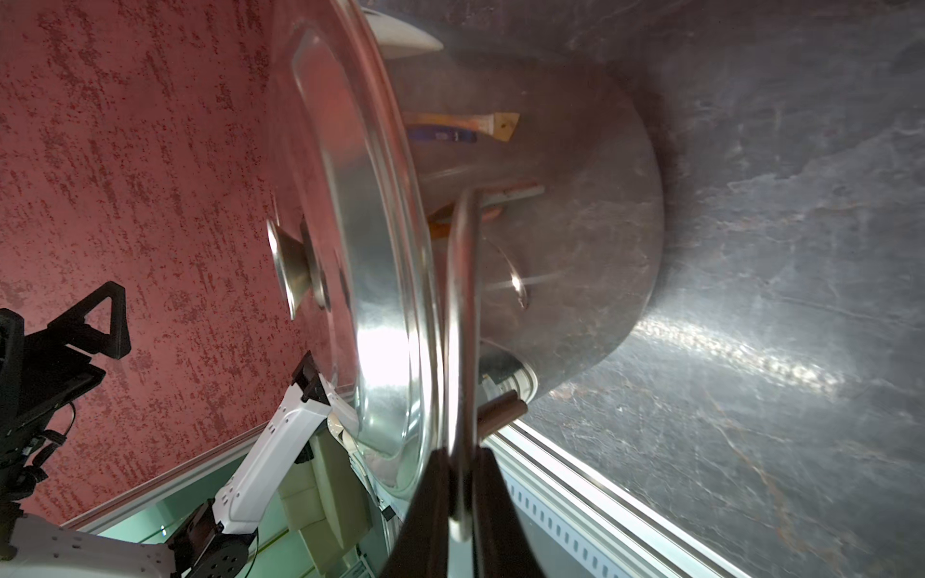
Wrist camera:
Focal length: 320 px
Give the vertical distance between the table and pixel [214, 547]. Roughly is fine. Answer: 30cm
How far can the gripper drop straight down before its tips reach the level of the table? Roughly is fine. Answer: 21cm
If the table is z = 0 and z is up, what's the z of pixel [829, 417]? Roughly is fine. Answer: 0cm
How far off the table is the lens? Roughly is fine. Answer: 25cm
